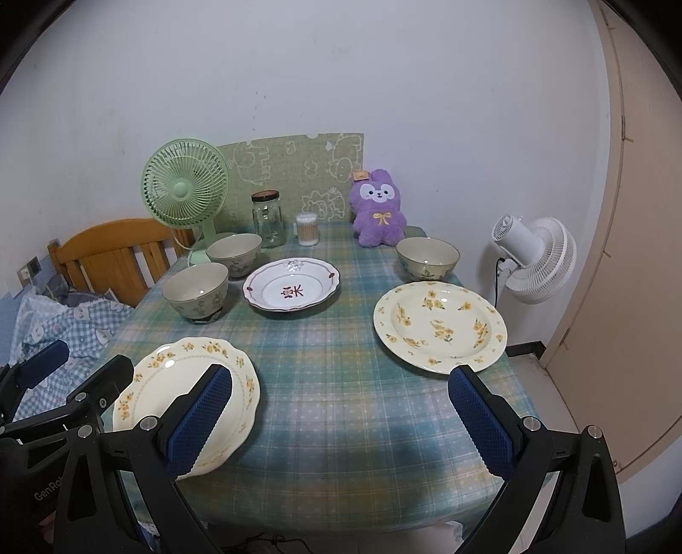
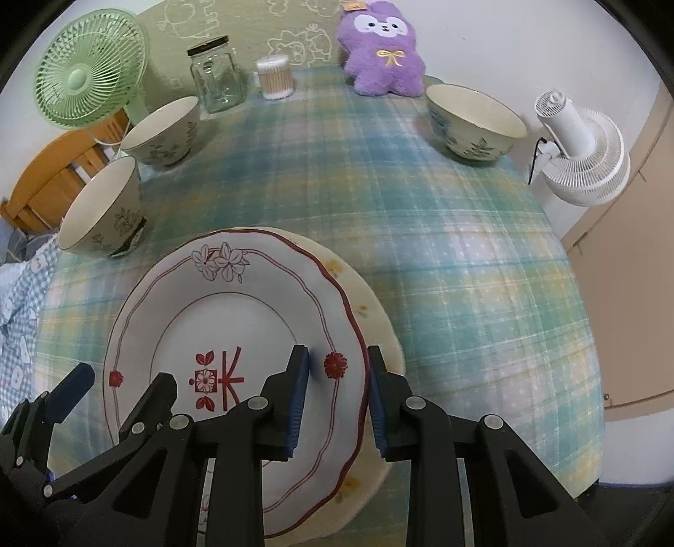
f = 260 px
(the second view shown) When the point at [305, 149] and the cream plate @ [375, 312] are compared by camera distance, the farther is the point at [305, 149].
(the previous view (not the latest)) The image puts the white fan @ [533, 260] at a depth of 61.3 centimeters.
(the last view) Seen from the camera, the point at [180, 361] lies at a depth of 14.4 centimeters.
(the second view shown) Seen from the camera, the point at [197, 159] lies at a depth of 28.1 centimeters.
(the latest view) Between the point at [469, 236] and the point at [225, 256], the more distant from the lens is the point at [469, 236].
